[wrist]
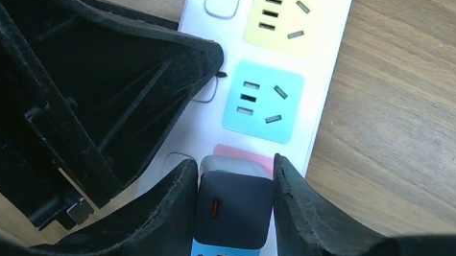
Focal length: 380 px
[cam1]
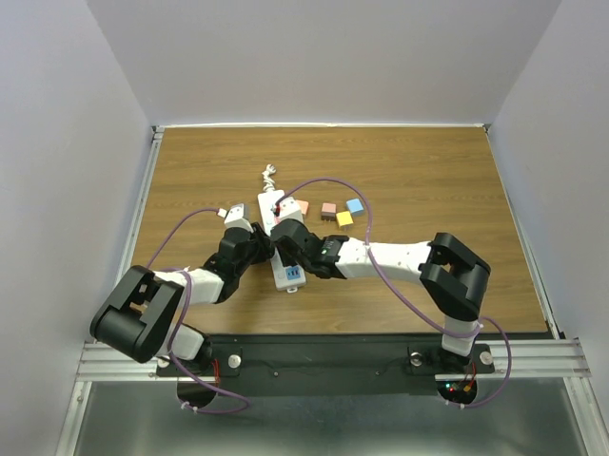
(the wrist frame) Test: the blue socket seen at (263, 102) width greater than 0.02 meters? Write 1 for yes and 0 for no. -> 1
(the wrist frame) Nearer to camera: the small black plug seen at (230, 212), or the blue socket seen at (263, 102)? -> the small black plug
